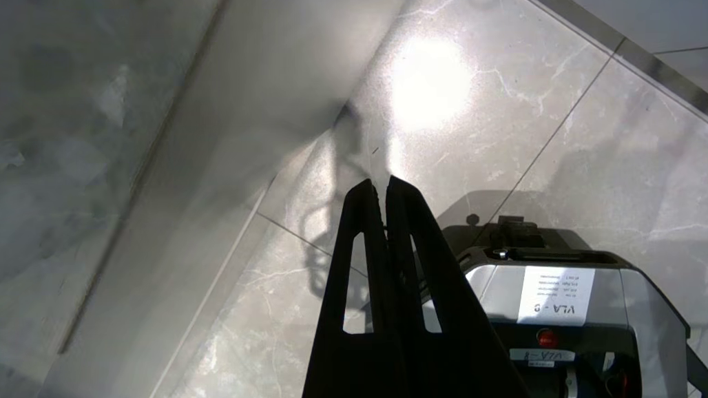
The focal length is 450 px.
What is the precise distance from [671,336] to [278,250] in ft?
2.24

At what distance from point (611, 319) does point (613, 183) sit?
31.3cm

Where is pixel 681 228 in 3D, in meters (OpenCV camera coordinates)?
(0.638, 0.059, 0.877)

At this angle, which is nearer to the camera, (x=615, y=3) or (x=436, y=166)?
(x=615, y=3)

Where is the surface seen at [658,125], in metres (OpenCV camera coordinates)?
(0.558, -0.134, 0.836)

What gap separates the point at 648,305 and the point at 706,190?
1.139ft

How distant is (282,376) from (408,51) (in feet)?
2.41

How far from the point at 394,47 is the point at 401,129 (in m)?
0.15

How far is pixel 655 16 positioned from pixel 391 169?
463mm

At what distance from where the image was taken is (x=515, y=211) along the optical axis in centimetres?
89.4

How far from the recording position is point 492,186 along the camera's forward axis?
88.4cm

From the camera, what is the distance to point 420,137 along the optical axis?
0.87m

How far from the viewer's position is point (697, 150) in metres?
0.84

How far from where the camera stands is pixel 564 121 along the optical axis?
2.775 feet

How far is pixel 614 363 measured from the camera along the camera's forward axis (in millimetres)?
657

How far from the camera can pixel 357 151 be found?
880mm

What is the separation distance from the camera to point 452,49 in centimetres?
82.1

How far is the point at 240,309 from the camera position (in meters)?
0.96

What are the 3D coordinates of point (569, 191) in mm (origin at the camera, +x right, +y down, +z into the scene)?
(417, -15, 877)

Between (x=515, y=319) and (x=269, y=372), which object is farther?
(x=269, y=372)
